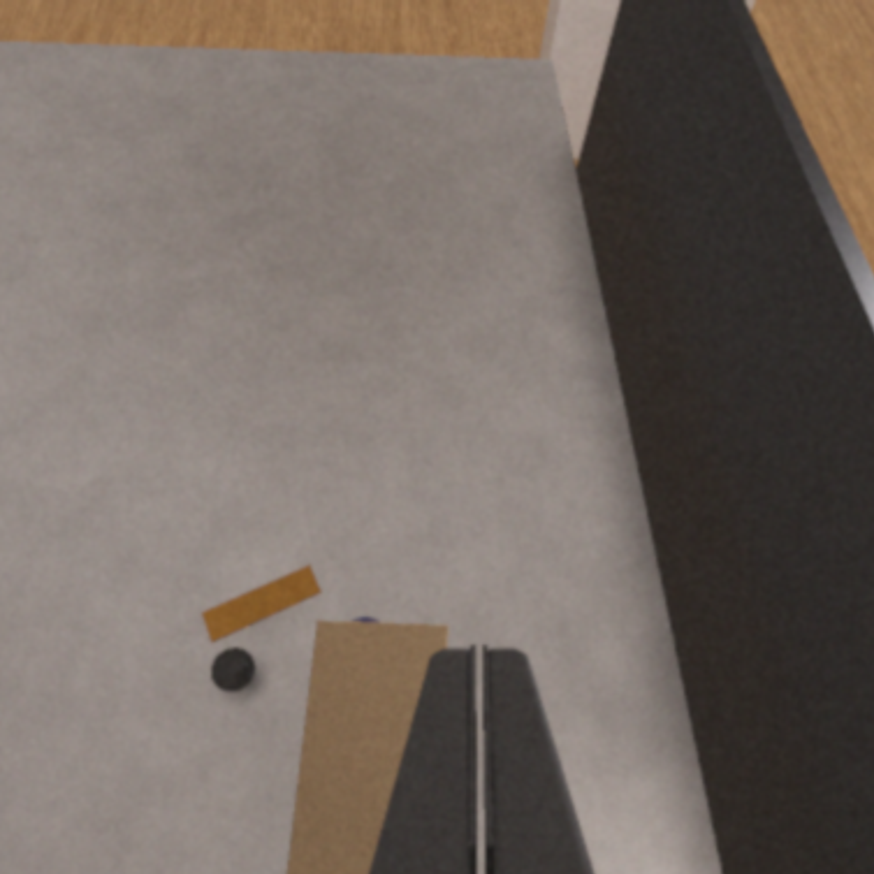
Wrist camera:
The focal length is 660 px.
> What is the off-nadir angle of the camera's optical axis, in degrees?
29
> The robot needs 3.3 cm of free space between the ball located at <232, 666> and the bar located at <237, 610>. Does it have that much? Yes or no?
no
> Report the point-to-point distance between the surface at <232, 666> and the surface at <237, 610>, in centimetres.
7.0
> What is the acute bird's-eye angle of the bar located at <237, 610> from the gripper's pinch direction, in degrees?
27
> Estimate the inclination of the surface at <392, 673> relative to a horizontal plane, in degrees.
0
